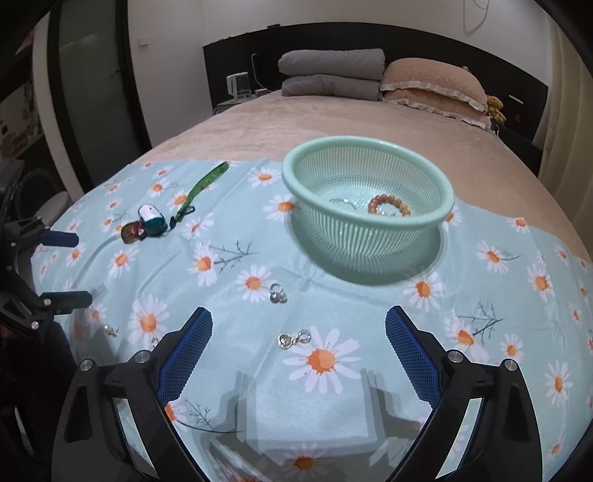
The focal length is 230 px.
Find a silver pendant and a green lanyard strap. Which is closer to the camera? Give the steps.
Silver pendant: at (293, 339), depth ≈ 19.0 cm
Green lanyard strap: at (208, 182), depth ≈ 39.2 cm
Comparison: 19.0 < 39.2
Answer: silver pendant
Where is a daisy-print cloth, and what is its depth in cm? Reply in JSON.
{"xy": [334, 393], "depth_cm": 15.2}
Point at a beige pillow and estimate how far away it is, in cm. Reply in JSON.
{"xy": [434, 82], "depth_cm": 83.3}
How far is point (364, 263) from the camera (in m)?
0.246
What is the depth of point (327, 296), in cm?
22.2
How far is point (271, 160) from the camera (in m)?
0.422
